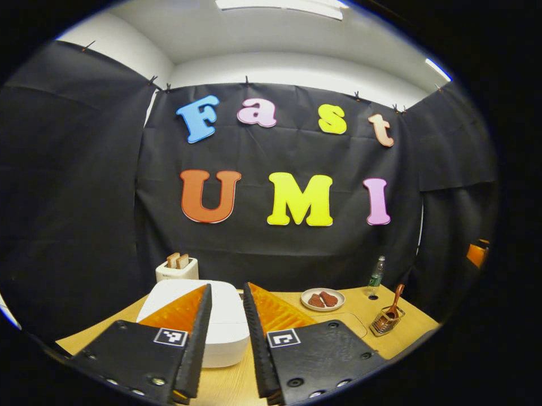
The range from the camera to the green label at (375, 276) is 692 millimeters.
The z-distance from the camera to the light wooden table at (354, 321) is 486 millimeters.
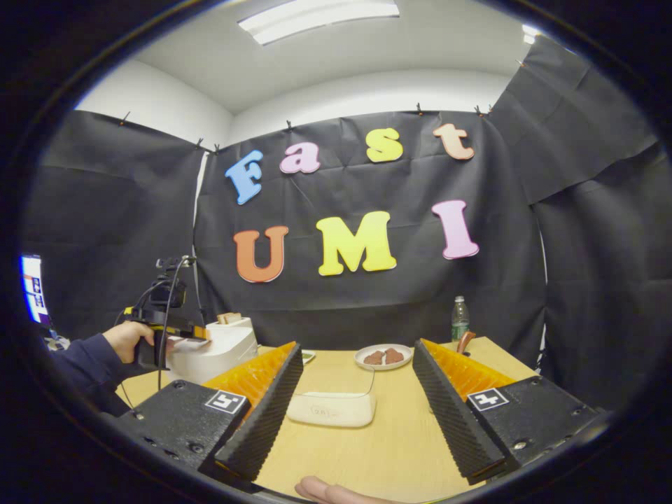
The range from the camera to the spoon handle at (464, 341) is 405 millimeters.
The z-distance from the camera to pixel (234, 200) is 1170 millimeters.
